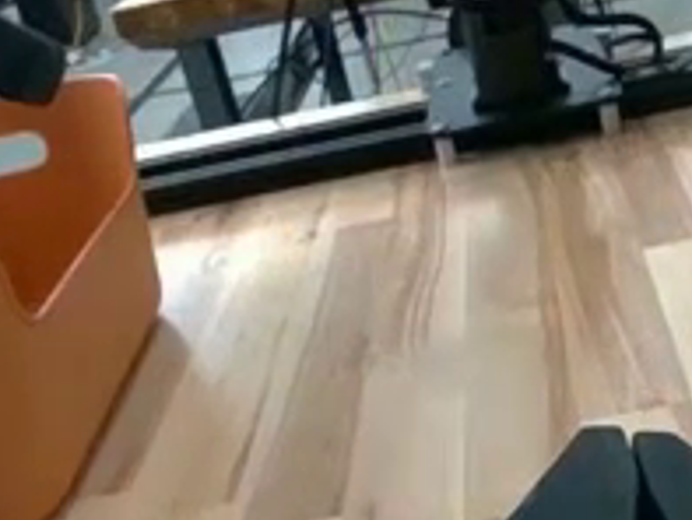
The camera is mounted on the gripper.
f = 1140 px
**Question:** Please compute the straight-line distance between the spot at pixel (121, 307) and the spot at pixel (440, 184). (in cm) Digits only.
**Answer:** 24.6

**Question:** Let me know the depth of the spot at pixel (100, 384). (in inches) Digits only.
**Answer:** 21.0

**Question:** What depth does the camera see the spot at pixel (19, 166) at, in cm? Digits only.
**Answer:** 65.2

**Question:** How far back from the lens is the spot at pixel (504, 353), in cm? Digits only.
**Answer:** 50.2

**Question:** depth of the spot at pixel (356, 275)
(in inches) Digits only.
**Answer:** 24.7

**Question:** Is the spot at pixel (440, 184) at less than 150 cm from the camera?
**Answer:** yes

